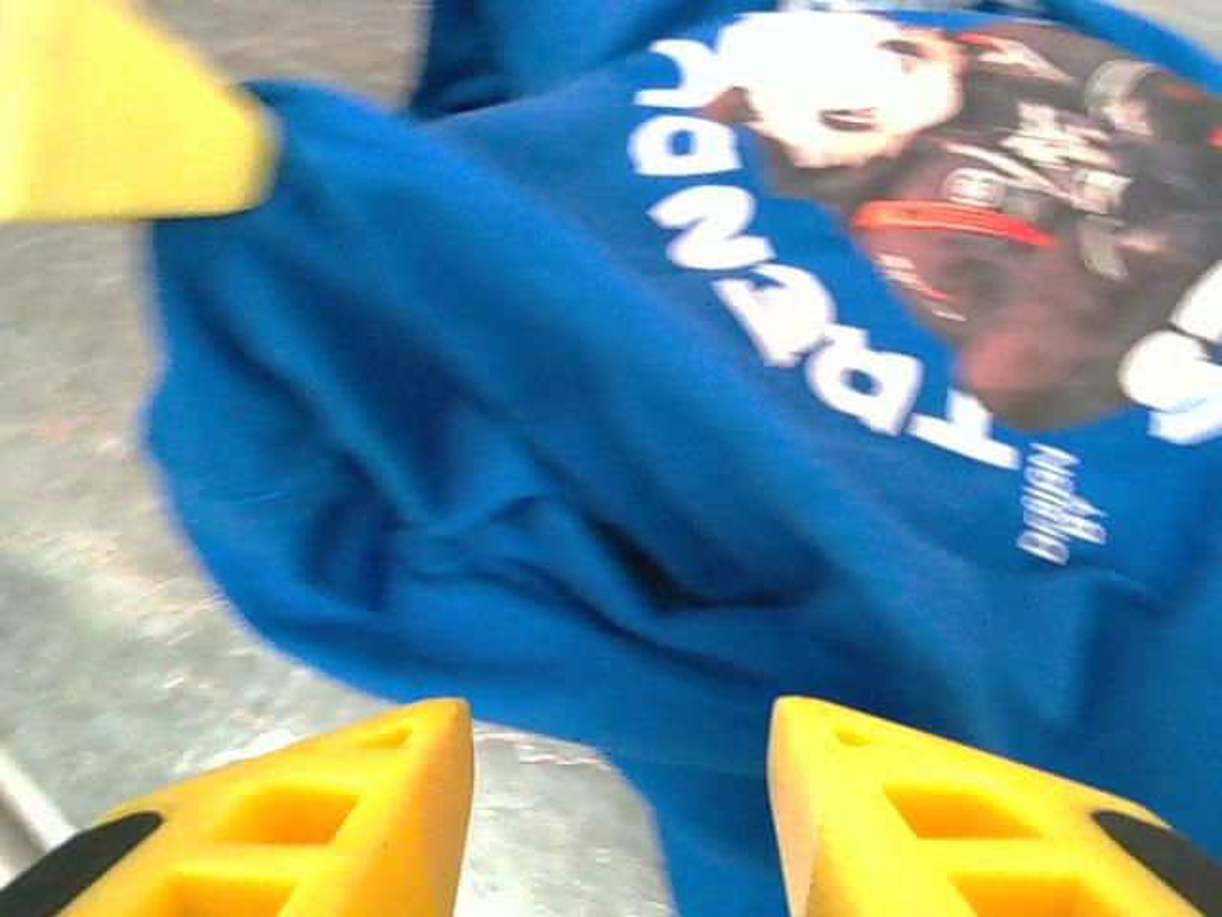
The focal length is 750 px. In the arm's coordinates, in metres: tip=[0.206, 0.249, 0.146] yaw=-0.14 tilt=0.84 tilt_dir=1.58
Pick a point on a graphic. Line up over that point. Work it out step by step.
Graphic: at (1020, 170)
Spot straight below the gripper: (689, 738)
Offset right in the picture ≈ 0.108 m
Offset up in the picture ≈ 0.161 m
Picture right, in the arm's axes = (cos(yaw), sin(yaw)) = (cos(-0.14), sin(-0.14)) = (0.990, -0.140)
Picture up, in the arm's axes = (-sin(yaw), cos(yaw)) = (0.140, 0.990)
Move = offset right · picture right + offset up · picture up = 0.108 · (0.990, -0.140) + 0.161 · (0.140, 0.990) = (0.129, 0.144) m
Goal = tip + move = (0.206, 0.249) + (0.129, 0.144) = (0.335, 0.393) m
Distance to move = √(0.129² + 0.144²) = 0.193 m
Already lined up (within 0.02 m)? 0.193 ≥ 0.02, so no
